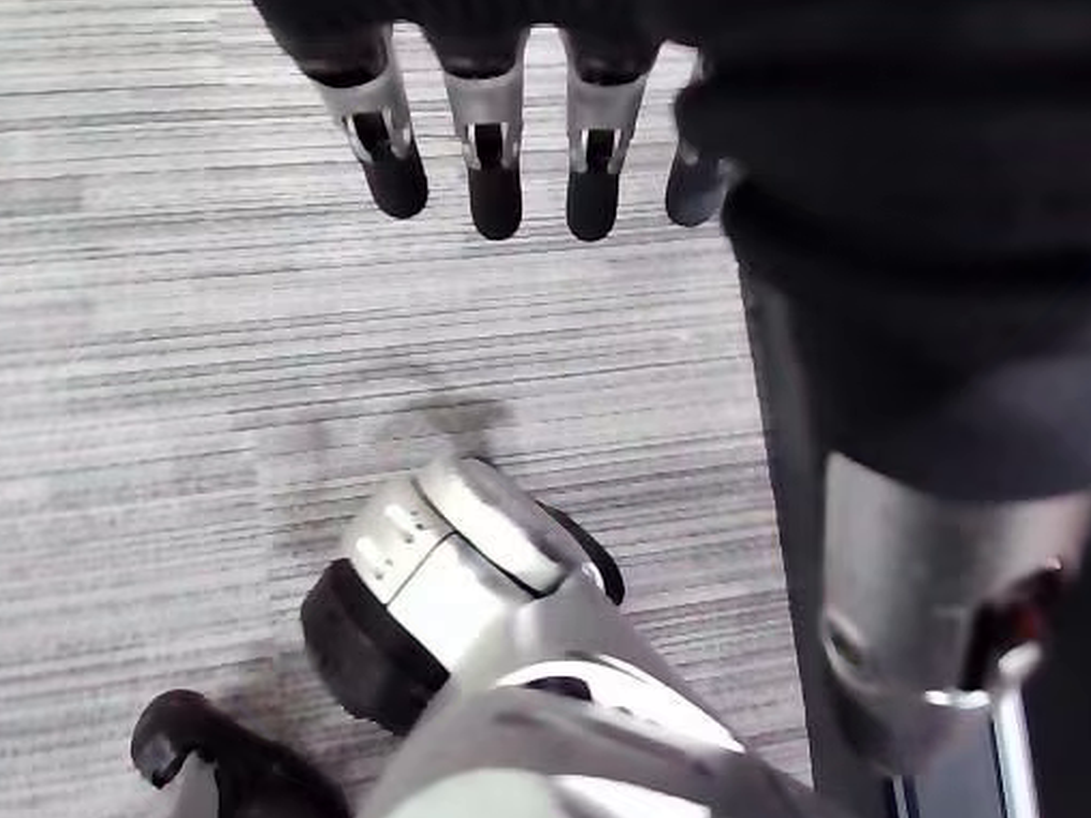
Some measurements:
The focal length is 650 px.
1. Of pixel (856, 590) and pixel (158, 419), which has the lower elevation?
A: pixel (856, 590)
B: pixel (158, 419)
B
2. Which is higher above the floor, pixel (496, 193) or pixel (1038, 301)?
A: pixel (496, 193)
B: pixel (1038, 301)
B
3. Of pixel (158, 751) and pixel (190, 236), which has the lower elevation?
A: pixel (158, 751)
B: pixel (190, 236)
B
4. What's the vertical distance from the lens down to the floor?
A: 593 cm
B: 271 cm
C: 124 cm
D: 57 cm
D
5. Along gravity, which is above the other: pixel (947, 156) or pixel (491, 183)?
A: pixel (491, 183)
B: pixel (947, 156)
B
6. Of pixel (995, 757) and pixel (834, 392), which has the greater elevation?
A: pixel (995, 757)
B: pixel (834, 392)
B
